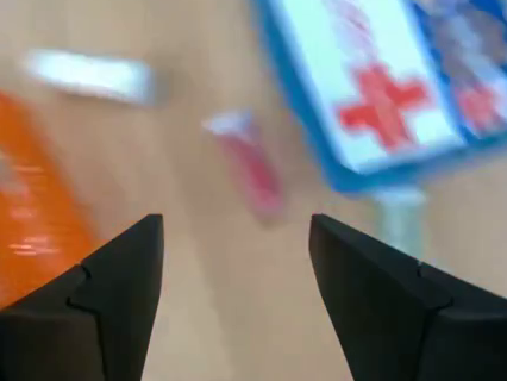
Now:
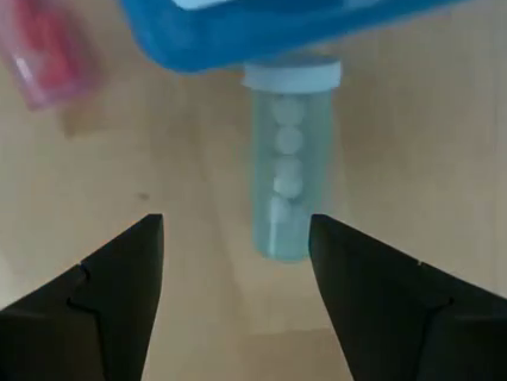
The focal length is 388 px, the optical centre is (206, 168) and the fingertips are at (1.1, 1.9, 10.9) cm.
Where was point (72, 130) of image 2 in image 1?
[268, 227]
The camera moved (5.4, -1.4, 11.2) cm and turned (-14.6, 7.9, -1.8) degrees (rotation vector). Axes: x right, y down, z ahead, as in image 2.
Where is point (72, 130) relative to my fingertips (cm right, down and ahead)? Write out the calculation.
Match in image 1: (268, 227)
Lens distortion: small
With the camera's turn undone = (268, 227) rotated by (14.6, -7.9, 1.8) degrees = (213, 128)
Shift in x = 213 − 72 = 141 px
Pixels from centre = 213 − 206 = 7 px
Depth = (focal length × move right − pixels from centre × move ahead) / shift = (388 × 5.4 − 7 × 11.2) / 141 = (2095.2 − 78.4) / 141 = 2016.8 / 141 = 14.3 cm
Right of the camera = (x − centre x) × depth / focal length = (72 − 206) × 14.3 / 388 = -4.9 cm
Down from the camera = (y − centre y) × depth / focal length = (130 − 168) × 14.3 / 388 = -1.4 cm
From the fingertips = (right, down, depth) − fingertips = (-4.9, -1.4, 14.3) − (1.1, 1.9, 10.9) = (-6.0, -3.3, 3.4) cm
Between the fingers? no
